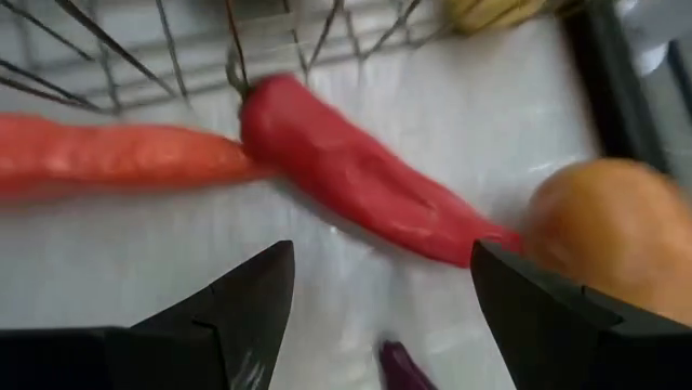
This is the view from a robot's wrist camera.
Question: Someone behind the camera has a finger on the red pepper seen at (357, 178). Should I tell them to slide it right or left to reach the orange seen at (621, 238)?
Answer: right

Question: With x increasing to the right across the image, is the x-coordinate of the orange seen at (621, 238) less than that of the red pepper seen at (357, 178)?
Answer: no

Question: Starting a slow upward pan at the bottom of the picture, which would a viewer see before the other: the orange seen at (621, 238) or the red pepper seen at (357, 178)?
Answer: the orange

